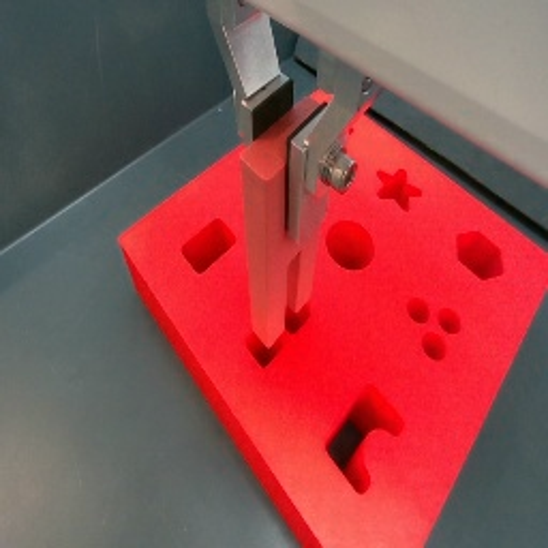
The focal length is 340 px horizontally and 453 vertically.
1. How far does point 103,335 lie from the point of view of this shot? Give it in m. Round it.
About 0.26 m.
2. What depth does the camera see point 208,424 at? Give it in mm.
About 229 mm.
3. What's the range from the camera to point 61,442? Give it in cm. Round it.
About 22 cm.
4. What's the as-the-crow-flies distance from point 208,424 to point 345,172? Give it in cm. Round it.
About 17 cm.
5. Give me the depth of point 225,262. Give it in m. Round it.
About 0.23 m.
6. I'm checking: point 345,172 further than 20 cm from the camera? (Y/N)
N.
